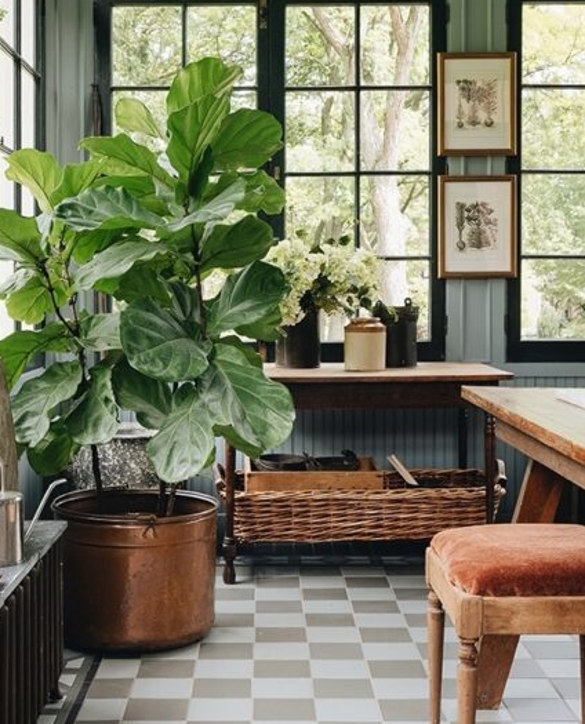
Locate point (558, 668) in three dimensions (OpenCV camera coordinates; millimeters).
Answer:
(838, 967, 3582)

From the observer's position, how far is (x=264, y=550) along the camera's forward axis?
5.17 m

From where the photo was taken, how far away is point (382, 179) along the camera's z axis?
17.5 ft

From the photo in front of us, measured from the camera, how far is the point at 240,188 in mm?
3239

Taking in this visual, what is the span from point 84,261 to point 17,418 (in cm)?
54

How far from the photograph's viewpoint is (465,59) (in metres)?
5.25

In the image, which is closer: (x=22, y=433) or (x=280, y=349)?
(x=22, y=433)

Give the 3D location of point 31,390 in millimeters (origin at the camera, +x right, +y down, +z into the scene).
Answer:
(-792, 88, 3410)

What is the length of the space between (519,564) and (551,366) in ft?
9.73

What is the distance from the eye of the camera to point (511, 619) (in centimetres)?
245

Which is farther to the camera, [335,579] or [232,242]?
[335,579]

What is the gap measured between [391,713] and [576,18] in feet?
11.7

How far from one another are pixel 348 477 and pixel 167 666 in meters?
1.40

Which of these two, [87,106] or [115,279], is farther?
[87,106]

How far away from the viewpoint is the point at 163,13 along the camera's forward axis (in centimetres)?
532

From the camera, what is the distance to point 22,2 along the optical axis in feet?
15.7

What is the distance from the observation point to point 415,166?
5.33 m

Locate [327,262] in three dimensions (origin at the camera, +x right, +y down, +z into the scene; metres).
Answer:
(0.15, -0.42, 4.74)

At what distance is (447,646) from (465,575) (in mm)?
1317

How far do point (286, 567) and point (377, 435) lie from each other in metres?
0.80

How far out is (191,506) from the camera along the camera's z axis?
3.84m
